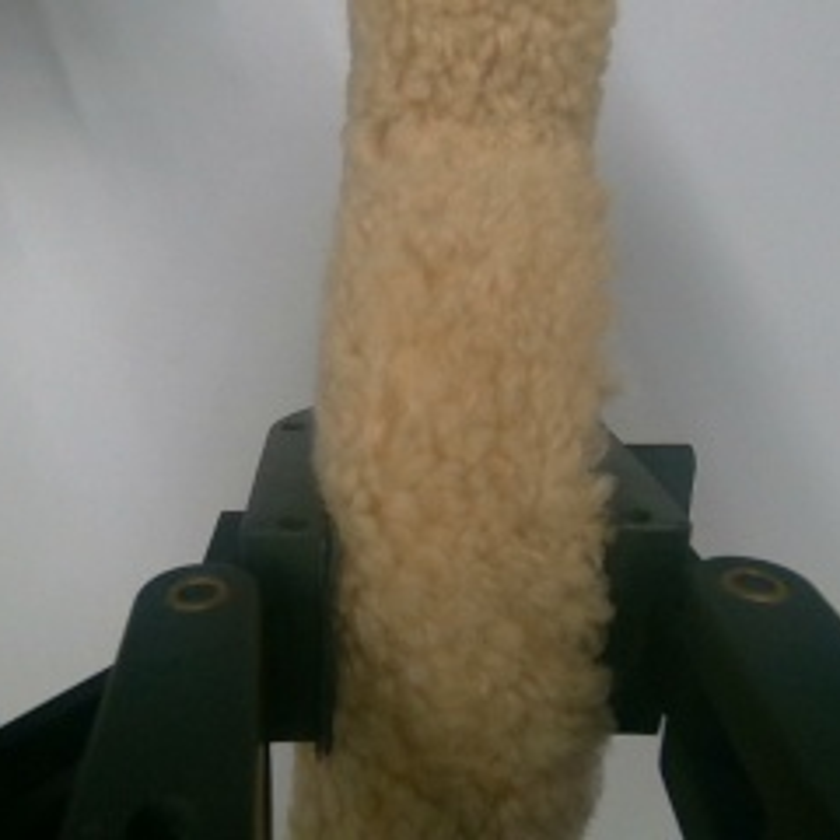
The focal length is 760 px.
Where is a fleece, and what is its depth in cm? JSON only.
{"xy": [463, 390], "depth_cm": 8.3}
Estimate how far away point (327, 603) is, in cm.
8.1
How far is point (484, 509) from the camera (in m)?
0.081
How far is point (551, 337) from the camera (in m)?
0.084
